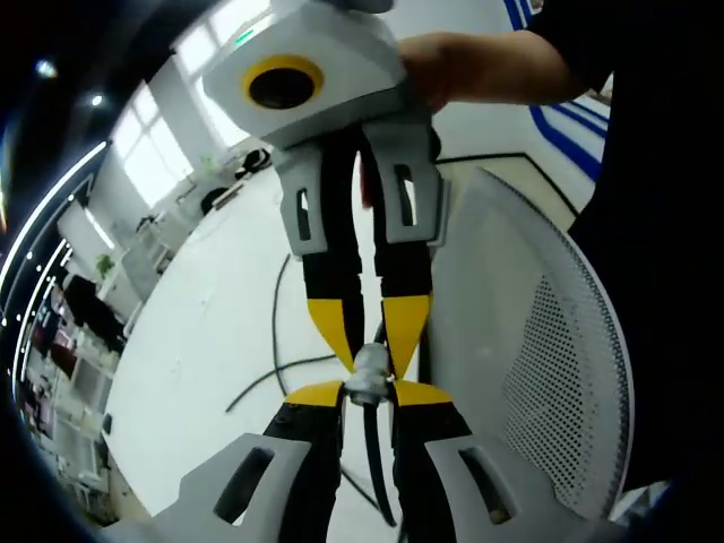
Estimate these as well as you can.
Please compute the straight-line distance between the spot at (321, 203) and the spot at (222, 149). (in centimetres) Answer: My estimate is 286.5 centimetres.
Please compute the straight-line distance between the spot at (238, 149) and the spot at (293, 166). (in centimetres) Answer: My estimate is 271.5 centimetres.
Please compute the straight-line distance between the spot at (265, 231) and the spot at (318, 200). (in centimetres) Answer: My estimate is 70.0 centimetres.
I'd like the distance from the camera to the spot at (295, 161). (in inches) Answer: About 4.2 inches.
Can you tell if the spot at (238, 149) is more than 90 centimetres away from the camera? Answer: yes
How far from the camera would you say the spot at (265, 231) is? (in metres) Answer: The camera is 0.727 metres from the spot at (265, 231).
